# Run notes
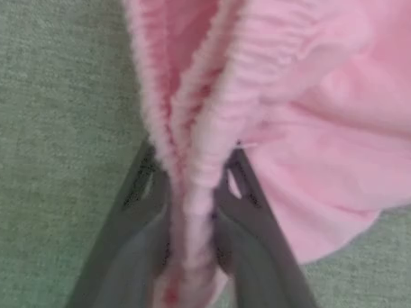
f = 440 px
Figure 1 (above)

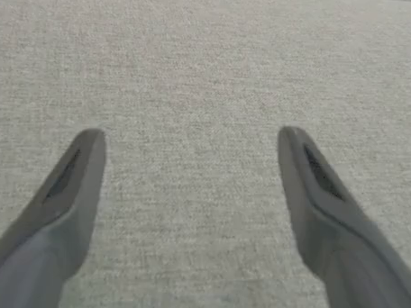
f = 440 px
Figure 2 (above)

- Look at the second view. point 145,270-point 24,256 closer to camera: Point 24,256.
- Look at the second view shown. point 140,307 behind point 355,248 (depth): 0.03 m.
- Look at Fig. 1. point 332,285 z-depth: 0.14 m.
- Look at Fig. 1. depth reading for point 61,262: 0.11 m.
